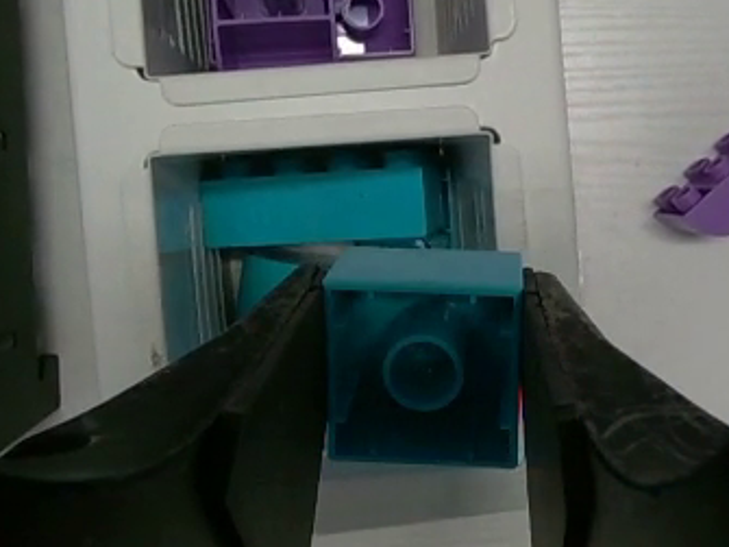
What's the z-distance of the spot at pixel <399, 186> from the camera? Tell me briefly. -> The range from the camera to the spot at pixel <399, 186> is 23.2 centimetres.
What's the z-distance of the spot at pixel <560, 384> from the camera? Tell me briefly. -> The range from the camera to the spot at pixel <560, 384> is 9.3 centimetres.
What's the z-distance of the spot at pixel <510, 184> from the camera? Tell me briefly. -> The range from the camera to the spot at pixel <510, 184> is 18.7 centimetres.
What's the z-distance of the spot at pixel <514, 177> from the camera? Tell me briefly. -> The range from the camera to the spot at pixel <514, 177> is 18.7 centimetres.
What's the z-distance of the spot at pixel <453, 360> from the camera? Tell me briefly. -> The range from the camera to the spot at pixel <453, 360> is 13.2 centimetres.
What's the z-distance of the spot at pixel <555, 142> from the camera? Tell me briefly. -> The range from the camera to the spot at pixel <555, 142> is 18.6 centimetres.
